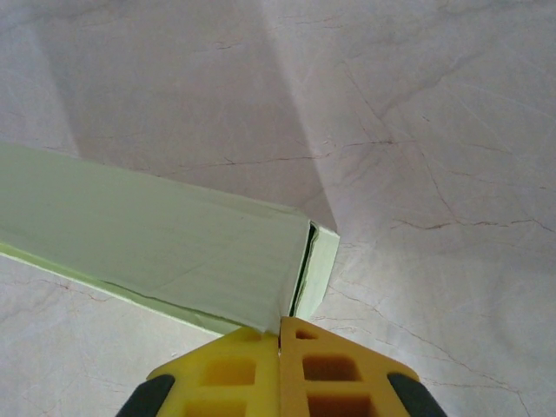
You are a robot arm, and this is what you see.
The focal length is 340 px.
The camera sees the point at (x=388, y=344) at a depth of 0.19 m.
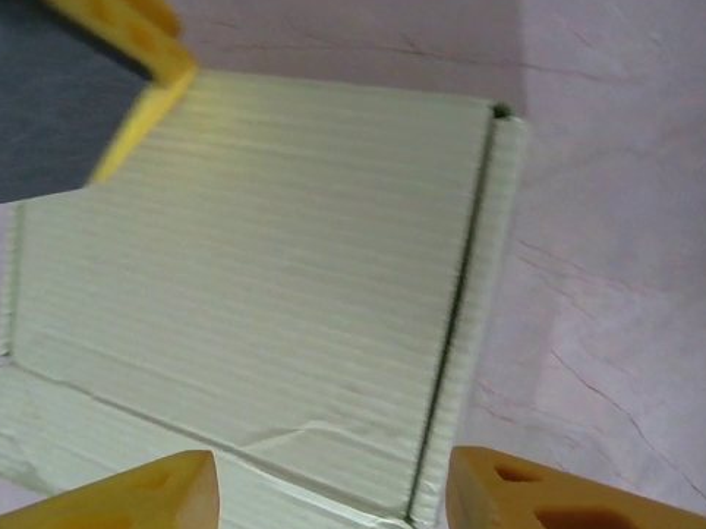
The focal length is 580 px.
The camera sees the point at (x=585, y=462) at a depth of 0.17 m.
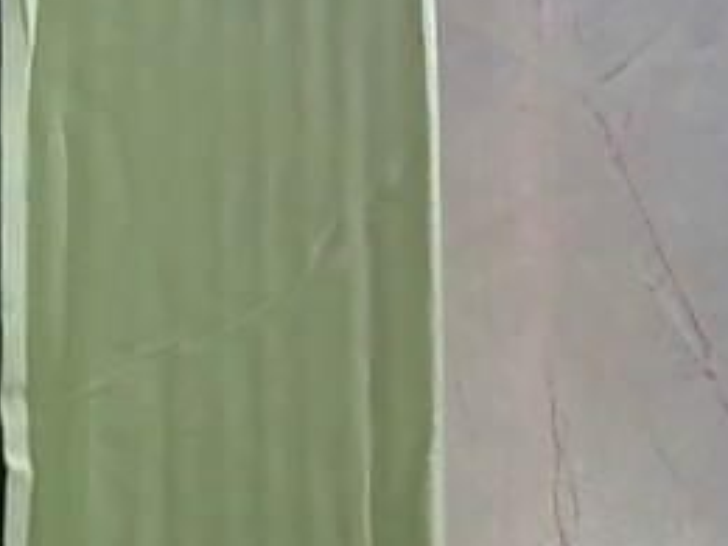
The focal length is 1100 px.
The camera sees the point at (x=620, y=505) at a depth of 0.21 m.
